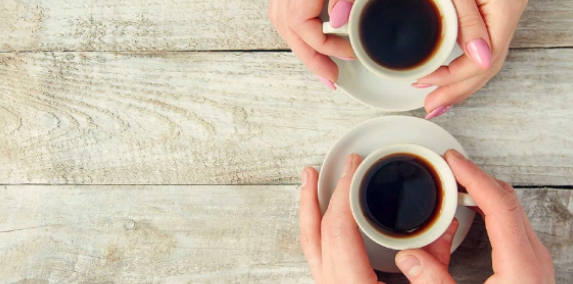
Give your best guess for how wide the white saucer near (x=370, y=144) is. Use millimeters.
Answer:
122 millimeters.
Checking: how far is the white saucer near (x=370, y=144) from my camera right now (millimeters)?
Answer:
535 millimeters.
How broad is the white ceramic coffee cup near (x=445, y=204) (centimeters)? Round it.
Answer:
8 centimeters.
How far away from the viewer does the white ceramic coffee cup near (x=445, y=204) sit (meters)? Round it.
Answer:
0.49 meters.
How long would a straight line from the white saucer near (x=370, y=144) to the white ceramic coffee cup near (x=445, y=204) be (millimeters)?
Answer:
80 millimeters.
